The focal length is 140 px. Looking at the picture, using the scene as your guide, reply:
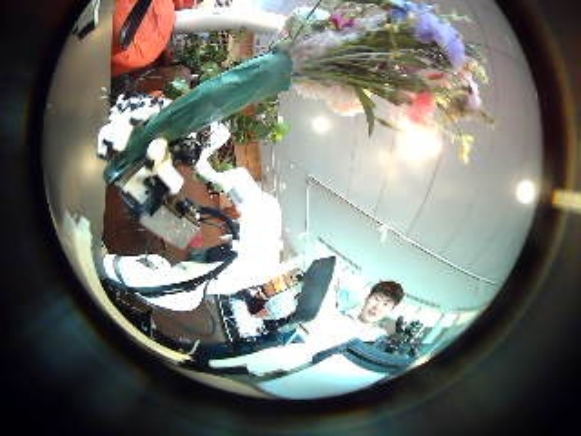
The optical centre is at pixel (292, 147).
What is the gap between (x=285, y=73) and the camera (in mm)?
123

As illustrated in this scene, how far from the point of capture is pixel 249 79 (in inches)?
4.56

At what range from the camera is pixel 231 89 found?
11.5 centimetres

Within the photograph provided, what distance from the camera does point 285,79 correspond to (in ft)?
0.419

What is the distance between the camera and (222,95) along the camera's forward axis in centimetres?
11.5

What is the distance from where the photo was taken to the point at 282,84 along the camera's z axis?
0.433 ft
